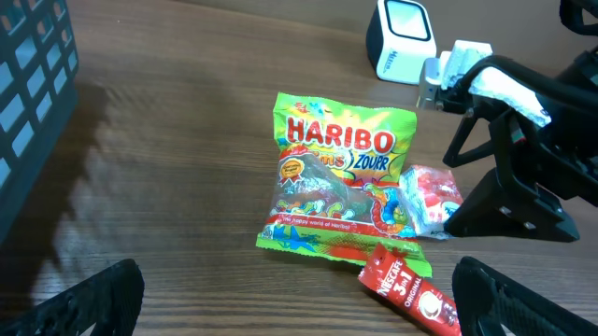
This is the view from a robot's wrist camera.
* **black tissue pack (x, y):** not in this picture
* **pack position in the image:** (x=432, y=198)
